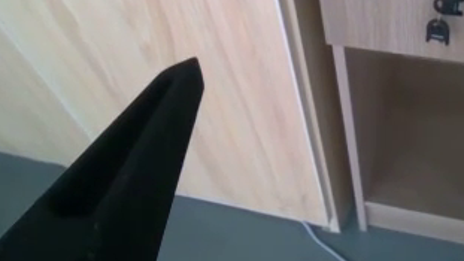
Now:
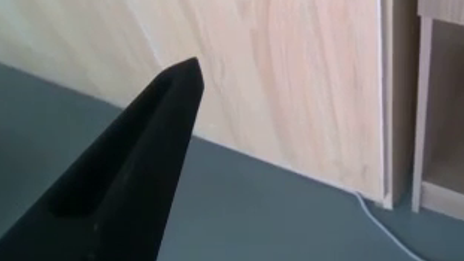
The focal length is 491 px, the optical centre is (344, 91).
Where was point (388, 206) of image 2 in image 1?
[335, 230]
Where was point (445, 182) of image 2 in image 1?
[388, 200]
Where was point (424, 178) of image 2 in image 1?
[366, 198]
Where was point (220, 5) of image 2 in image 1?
[123, 52]
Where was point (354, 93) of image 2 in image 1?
[278, 126]
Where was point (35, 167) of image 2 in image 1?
out of view
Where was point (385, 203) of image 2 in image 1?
[332, 227]
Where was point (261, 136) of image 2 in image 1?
[194, 177]
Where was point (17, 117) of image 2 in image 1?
out of view
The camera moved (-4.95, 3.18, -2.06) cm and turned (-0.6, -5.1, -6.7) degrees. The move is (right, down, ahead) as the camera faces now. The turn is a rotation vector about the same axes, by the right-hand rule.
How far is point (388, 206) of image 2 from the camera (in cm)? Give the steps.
Same point in image 1: (335, 230)
Lens distortion: small
Corrected for the turn = (335, 230) rotated by (0.6, 5.1, 6.7) degrees = (363, 225)
Shift in x = 363 - 388 = -25 px
Pixels from centre = 363 - 344 = 19 px
Depth = (focal length × move right - pixels from centre × move ahead) / shift = (491 × (-4.95) - 19 × (-2.06)) / (-25) = (-2430.45 - (-39.14)) / (-25) = -2391.31 / (-25) = 95.7 cm
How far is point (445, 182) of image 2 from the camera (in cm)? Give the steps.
Same point in image 1: (388, 200)
Lens distortion: small
Corrected for the turn = (388, 200) rotated by (0.6, 5.1, 6.7) degrees = (419, 203)
Shift in x = 419 - 445 = -26 px
Pixels from centre = 419 - 344 = 75 px
Depth = (focal length × move right - pixels from centre × move ahead) / shift = (491 × (-4.95) - 75 × (-2.06)) / (-26) = (-2430.45 - (-154.5)) / (-26) = -2275.95 / (-26) = 87.5 cm
